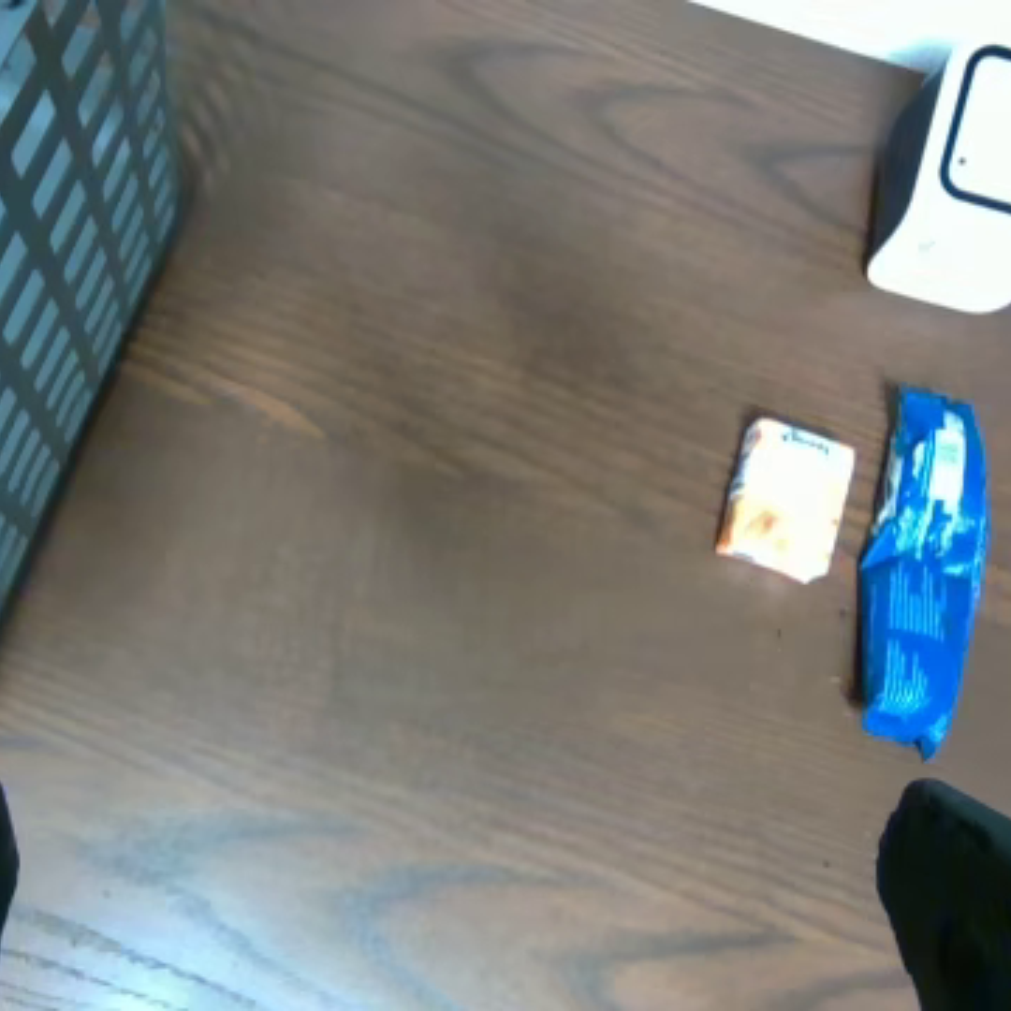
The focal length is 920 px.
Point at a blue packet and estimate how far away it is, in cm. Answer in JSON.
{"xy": [930, 523], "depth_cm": 47.3}
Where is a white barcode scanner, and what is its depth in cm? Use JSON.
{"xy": [981, 169], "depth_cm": 48.3}
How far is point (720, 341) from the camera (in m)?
0.52
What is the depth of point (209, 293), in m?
0.49
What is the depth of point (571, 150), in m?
0.54
